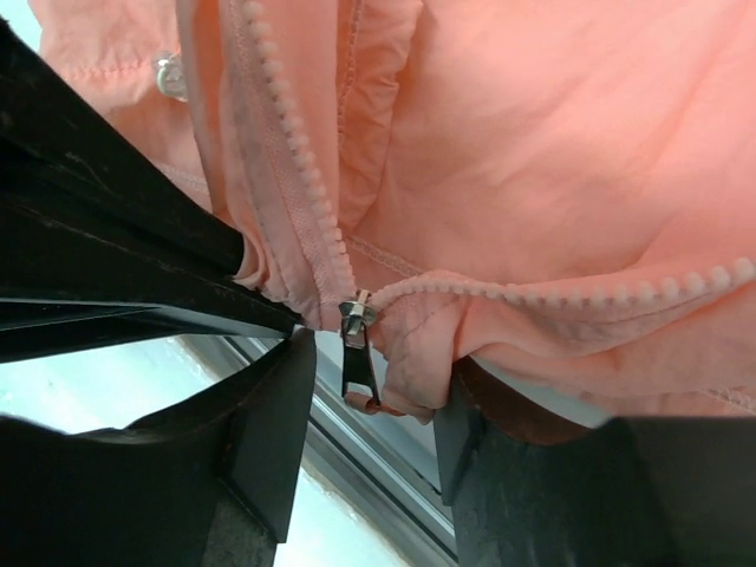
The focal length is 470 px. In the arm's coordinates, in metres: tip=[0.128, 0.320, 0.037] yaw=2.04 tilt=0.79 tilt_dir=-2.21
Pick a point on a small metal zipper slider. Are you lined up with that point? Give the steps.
Small metal zipper slider: pixel (358, 315)
Where the gripper would land if lowered straight down: (394, 324)
Error right in the picture ≈ 0.012 m (measured in the arm's xy plane; from this camera angle, the point appears left of the landing spot)
Error up in the picture ≈ 0.017 m
Picture right, in the arm's axes = (cos(yaw), sin(yaw)) = (cos(2.04), sin(2.04)) = (-0.452, 0.892)
Picture up, in the arm's axes = (-sin(yaw), cos(yaw)) = (-0.892, -0.452)
Move = error right · picture right + error up · picture up = 0.012 · (-0.452, 0.892) + 0.017 · (-0.892, -0.452) = (-0.021, 0.003) m
Target = tip + move = (0.128, 0.320) + (-0.021, 0.003) = (0.107, 0.323) m
Distance to move = √((-0.021)² + 0.003²) = 0.021 m
Lined up (within 0.02 m)? 0.021 ≥ 0.02, so no
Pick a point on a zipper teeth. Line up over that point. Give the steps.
Zipper teeth: pixel (292, 124)
Where the gripper would land if lowered straight down: (394, 324)
Error right in the picture ≈ 0.008 m (measured in the arm's xy plane; from this camera angle, the point appears left of the landing spot)
Error up in the picture ≈ 0.060 m
Picture right, in the arm's axes = (cos(yaw), sin(yaw)) = (cos(2.04), sin(2.04)) = (-0.452, 0.892)
Picture up, in the arm's axes = (-sin(yaw), cos(yaw)) = (-0.892, -0.452)
Move = error right · picture right + error up · picture up = 0.008 · (-0.452, 0.892) + 0.060 · (-0.892, -0.452) = (-0.057, -0.020) m
Target = tip + move = (0.128, 0.320) + (-0.057, -0.020) = (0.071, 0.300) m
Distance to move = √((-0.057)² + (-0.020)²) = 0.060 m
Lined up to begin with (within 0.02 m)? 0.060 ≥ 0.02, so no
